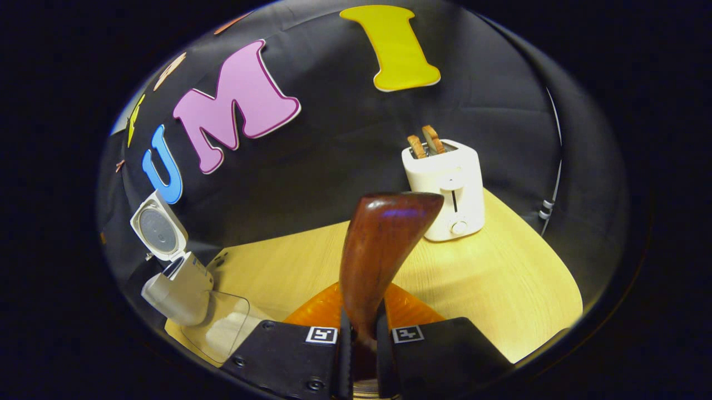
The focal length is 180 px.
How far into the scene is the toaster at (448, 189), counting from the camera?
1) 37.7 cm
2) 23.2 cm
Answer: 2
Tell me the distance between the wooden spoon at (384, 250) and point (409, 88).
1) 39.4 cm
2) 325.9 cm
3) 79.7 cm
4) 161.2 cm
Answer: 1
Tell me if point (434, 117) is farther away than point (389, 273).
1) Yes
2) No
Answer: 1
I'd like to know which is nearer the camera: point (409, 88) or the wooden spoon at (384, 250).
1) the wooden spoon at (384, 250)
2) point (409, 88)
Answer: 1
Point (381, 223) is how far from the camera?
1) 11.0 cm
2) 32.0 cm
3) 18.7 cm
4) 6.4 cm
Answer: 4
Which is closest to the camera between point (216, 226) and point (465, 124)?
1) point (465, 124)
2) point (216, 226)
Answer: 1
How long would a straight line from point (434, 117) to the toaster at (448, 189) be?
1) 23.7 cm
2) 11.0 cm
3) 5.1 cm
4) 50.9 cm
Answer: 1
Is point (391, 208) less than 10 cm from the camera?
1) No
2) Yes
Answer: 2
